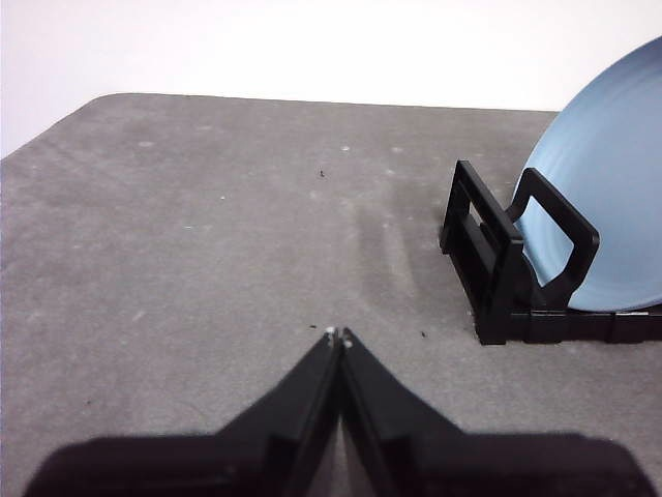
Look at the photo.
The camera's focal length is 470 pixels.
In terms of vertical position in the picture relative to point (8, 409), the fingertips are further up.
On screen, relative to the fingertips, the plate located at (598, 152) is higher.
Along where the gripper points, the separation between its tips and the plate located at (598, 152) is 9.8 inches.
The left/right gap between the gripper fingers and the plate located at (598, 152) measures 7.8 inches right.
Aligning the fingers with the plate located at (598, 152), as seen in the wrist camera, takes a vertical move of 0.6 inches up.
